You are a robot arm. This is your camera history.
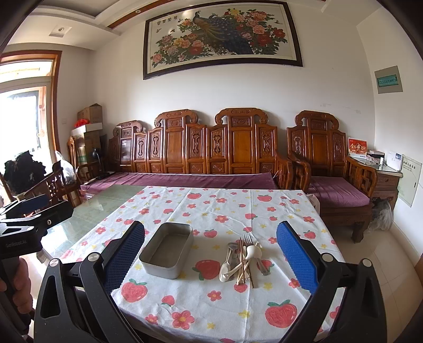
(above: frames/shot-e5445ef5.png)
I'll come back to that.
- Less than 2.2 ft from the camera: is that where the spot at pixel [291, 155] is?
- Nope.
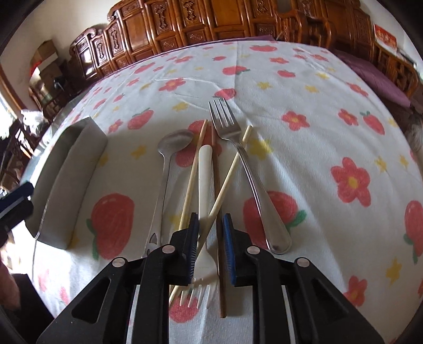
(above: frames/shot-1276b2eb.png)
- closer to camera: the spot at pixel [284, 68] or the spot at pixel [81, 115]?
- The spot at pixel [284, 68].
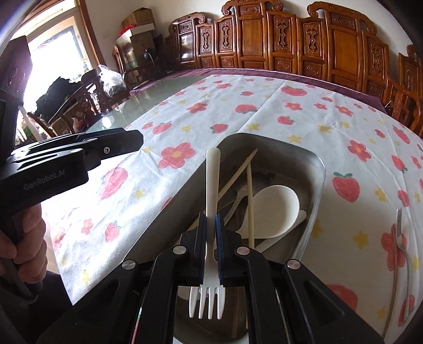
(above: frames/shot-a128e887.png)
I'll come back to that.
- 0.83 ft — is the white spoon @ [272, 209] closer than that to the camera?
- Yep.
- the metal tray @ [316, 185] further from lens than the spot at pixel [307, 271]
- Yep.
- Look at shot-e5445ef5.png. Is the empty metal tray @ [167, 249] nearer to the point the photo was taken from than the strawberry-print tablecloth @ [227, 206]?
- Yep.
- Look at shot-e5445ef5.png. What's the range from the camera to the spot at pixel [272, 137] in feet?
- 5 ft.
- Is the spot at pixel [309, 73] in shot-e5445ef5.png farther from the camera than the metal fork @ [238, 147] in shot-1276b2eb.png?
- Yep.
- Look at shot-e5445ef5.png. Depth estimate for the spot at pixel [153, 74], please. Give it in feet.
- 5 ft.
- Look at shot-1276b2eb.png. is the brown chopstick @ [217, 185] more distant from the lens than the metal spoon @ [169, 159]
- Nope.
